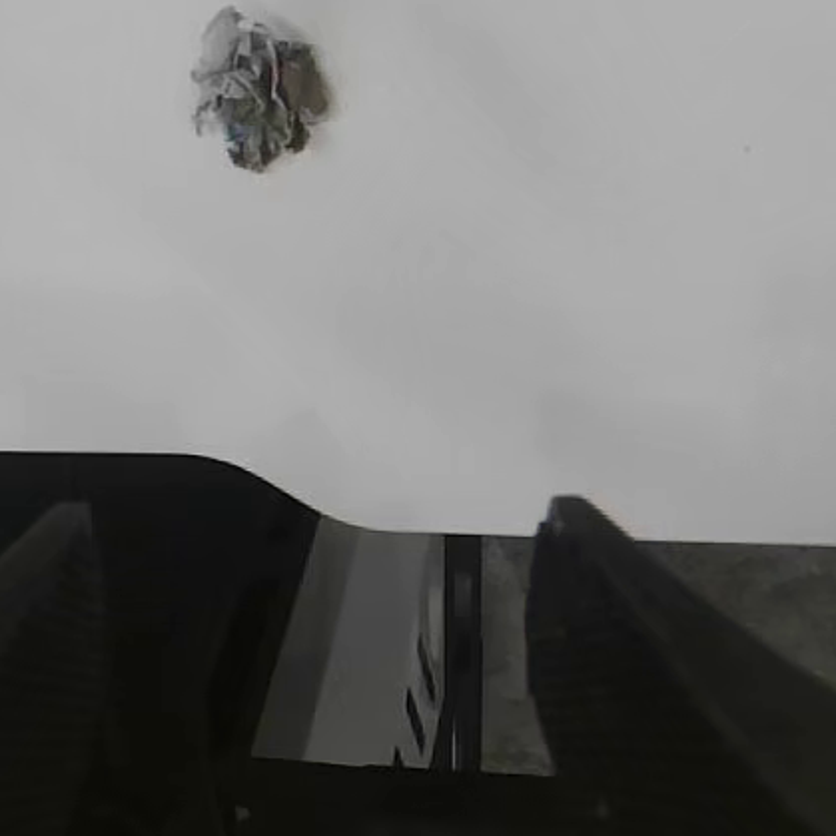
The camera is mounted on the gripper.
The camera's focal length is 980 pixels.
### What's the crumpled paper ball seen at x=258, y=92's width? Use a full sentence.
To fit around the crumpled paper ball seen at x=258, y=92, the fingers should spread 3.6 centimetres.

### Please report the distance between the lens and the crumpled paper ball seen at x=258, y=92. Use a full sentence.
The depth of the crumpled paper ball seen at x=258, y=92 is 24.6 centimetres.

